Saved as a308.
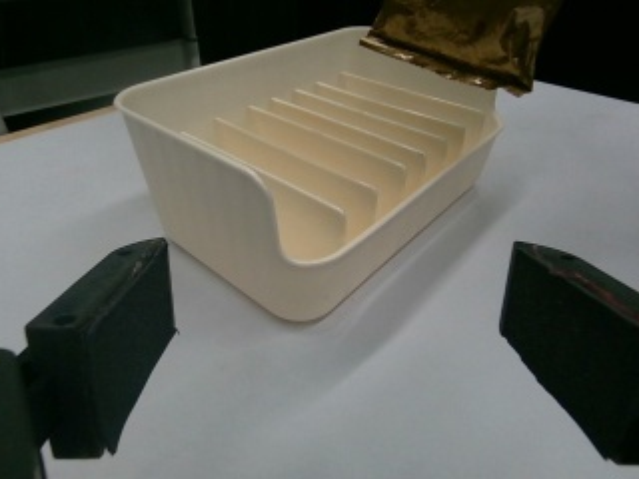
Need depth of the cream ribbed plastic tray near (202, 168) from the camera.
7.7 inches
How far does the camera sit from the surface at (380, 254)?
9.7 inches
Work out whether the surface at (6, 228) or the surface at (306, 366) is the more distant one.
The surface at (6, 228)
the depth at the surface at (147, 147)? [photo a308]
8.7 inches
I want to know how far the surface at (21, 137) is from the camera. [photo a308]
15.4 inches
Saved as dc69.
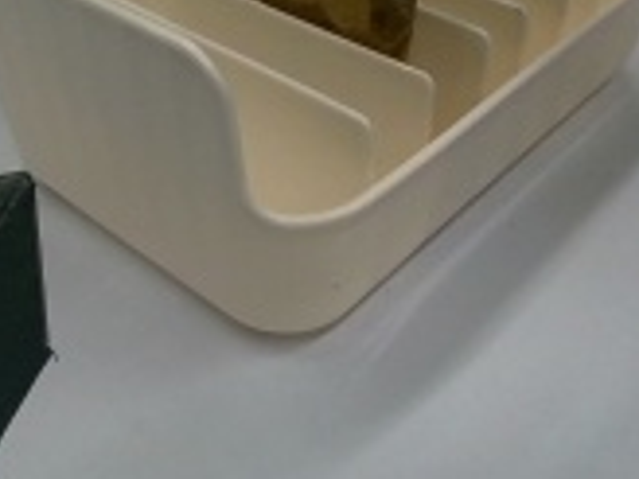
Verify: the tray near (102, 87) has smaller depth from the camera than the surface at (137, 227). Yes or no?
Yes
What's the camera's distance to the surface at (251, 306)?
8.8 inches
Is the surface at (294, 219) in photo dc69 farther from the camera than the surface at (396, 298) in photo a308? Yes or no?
No
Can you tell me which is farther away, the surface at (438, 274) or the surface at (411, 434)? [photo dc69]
The surface at (438, 274)
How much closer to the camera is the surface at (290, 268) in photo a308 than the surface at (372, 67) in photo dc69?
1.6 inches
